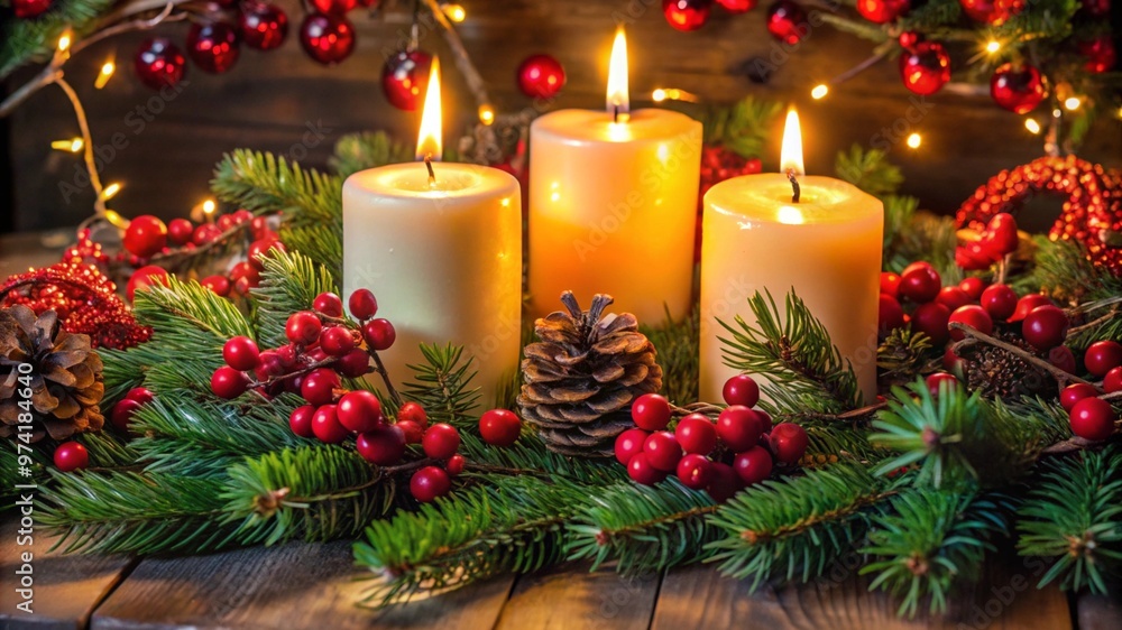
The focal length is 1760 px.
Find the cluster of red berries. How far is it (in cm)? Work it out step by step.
Pixel: (709, 442)
Edge pixels: (615, 446), (806, 439)
Span in the image = √((806 - 615)² + (446 - 439)²) = 191 px
Real span ≈ 6.7 cm
Depth = focal length × real span / span in the image = 1760 × 6.7 / 191 = 61.7 cm
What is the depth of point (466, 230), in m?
0.679
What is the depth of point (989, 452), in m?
0.573
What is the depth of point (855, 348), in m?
0.688
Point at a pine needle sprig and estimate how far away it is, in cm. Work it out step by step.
Pixel: (797, 522)
Edge pixels: (709, 558), (900, 482)
Span in the image = √((900 - 709)² + (558 - 482)²) = 206 px
Real span ≈ 7.0 cm
Depth = focal length × real span / span in the image = 1760 × 7.0 / 206 = 59.8 cm
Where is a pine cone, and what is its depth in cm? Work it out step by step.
Pixel: (586, 377)
Edge pixels: (562, 454), (609, 296)
Span in the image = √((609 - 562)² + (454 - 296)²) = 165 px
Real span ≈ 6.1 cm
Depth = focal length × real span / span in the image = 1760 × 6.1 / 165 = 65.1 cm
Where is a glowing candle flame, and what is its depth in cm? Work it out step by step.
Pixel: (431, 118)
Edge pixels: (428, 156), (435, 57)
Span in the image = √((435 - 428)² + (156 - 57)²) = 99 px
Real span ≈ 4.1 cm
Depth = focal length × real span / span in the image = 1760 × 4.1 / 99 = 72.9 cm
